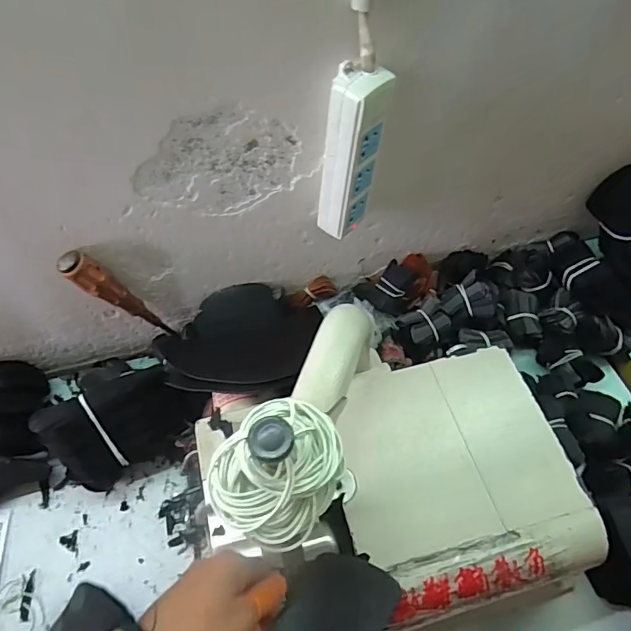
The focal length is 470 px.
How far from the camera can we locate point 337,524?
16.49 inches

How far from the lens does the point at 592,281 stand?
65.9cm

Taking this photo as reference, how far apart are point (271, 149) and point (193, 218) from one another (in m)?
0.112

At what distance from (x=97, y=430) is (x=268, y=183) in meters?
0.328

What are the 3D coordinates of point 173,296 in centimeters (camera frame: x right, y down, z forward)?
(-18.0, -2.4, 60.0)

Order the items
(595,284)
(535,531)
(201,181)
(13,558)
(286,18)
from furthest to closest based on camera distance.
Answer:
(595,284)
(13,558)
(201,181)
(535,531)
(286,18)

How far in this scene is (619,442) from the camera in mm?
567

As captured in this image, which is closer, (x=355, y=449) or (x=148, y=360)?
(x=355, y=449)

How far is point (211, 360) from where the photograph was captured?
64.8 cm

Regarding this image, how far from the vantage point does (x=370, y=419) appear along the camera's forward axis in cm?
46.9

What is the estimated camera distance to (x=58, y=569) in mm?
521

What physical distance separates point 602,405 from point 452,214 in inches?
12.45

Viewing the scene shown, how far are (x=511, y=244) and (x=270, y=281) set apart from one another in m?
0.388

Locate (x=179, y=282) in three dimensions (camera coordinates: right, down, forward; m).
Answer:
(-0.167, -0.040, 0.581)

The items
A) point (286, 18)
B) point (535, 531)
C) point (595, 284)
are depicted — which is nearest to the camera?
point (286, 18)

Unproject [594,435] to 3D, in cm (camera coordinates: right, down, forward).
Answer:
(33.7, 14.5, 57.3)

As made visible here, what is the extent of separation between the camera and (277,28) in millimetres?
371

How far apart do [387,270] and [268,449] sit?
1.521ft

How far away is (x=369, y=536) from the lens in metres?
0.411

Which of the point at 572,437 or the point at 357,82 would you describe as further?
the point at 572,437

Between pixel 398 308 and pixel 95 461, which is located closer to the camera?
pixel 95 461

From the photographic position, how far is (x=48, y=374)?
638 mm

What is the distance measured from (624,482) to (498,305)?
26.3 cm
